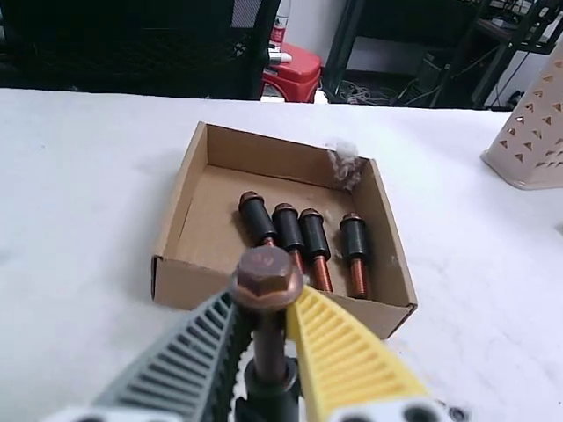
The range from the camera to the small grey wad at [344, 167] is 374 mm.
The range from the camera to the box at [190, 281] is 239 mm.
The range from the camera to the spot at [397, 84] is 2339 mm.
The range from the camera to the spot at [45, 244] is 259 mm.
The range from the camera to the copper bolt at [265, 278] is 114 mm.
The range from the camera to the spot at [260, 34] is 737 mm.
